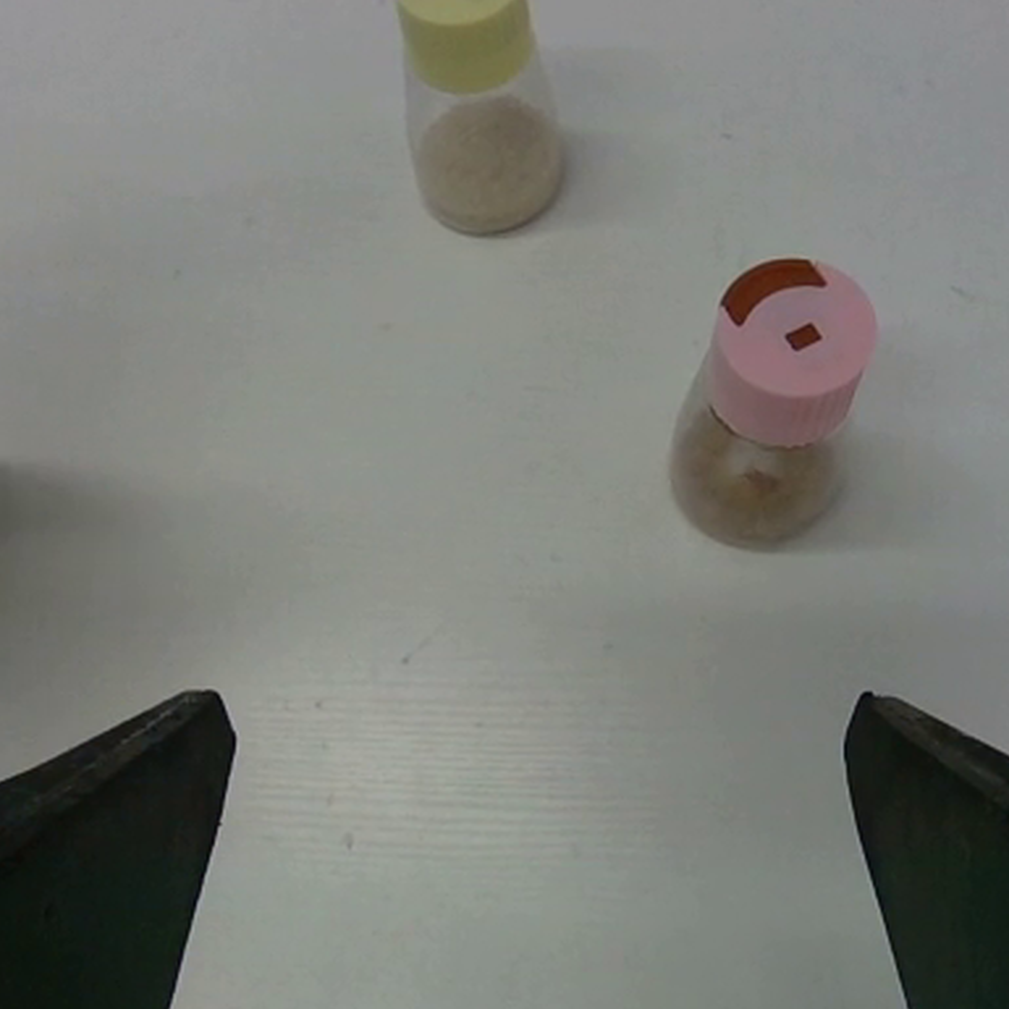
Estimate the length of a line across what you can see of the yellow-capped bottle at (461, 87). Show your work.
Physical size ≈ 5.4 cm
Edge pixels: (405, 96), (547, 76)
Apparent size = sqrt((547 - 405)^2 + (96 - 76)^2) = 143 px
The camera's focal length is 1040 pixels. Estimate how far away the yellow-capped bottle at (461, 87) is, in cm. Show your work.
Distance from the camera = focal length * physical size / apparent size = 1040 * 5.4 / 143 = 39.3 cm
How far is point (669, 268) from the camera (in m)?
0.425
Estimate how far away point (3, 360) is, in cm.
43.4
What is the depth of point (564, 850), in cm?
35.6
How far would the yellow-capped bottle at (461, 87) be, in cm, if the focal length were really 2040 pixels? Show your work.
Distance from the camera = focal length * physical size / apparent size = 2040 * 5.4 / 143 = 77.0 cm
